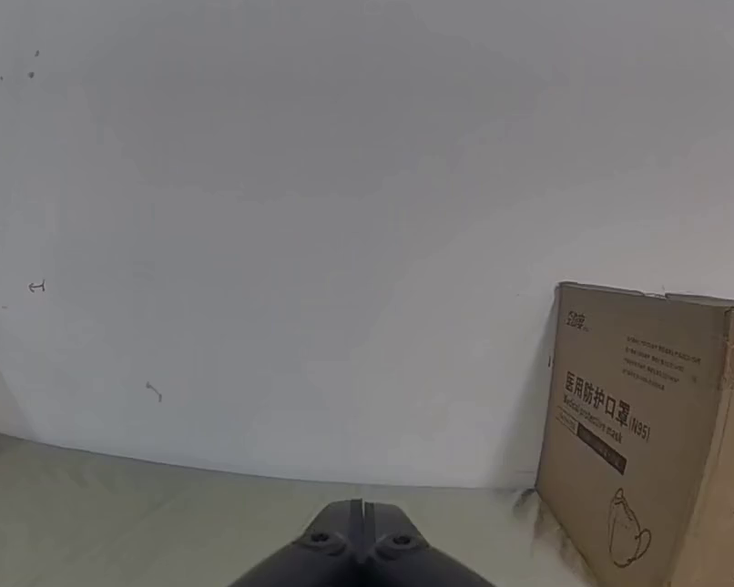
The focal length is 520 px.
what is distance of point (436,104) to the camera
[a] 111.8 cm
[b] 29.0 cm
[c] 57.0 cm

a

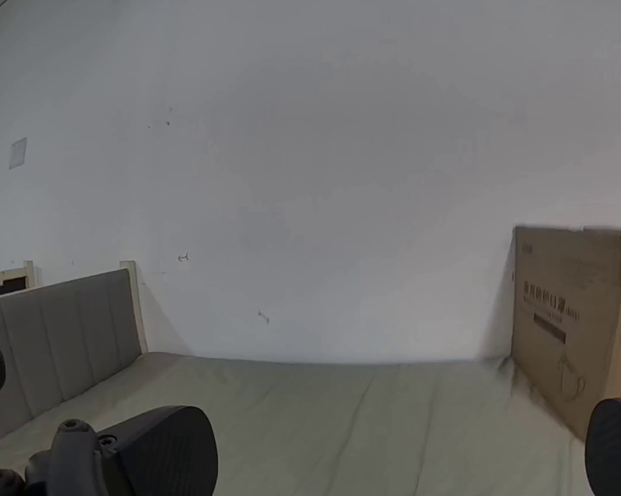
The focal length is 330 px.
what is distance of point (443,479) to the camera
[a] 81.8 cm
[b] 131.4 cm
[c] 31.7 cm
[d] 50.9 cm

d

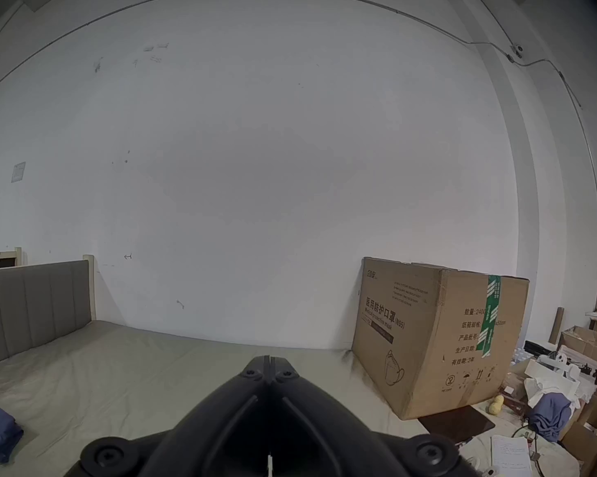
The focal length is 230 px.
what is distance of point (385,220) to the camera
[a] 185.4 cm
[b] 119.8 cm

b

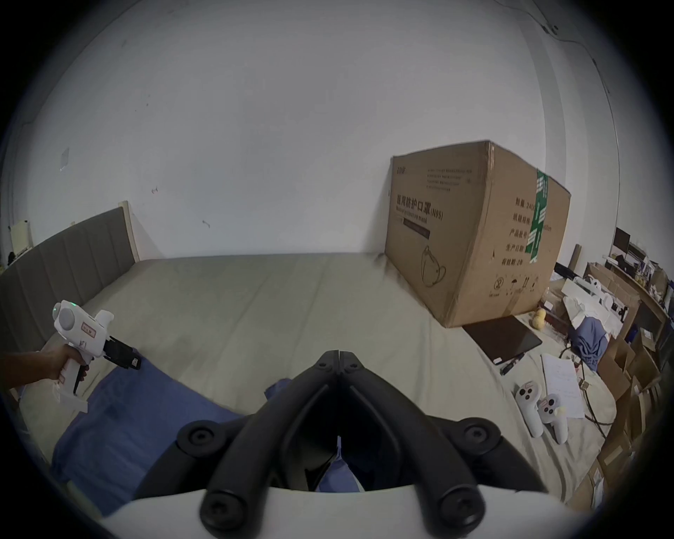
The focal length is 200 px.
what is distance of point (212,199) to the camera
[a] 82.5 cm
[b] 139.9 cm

a

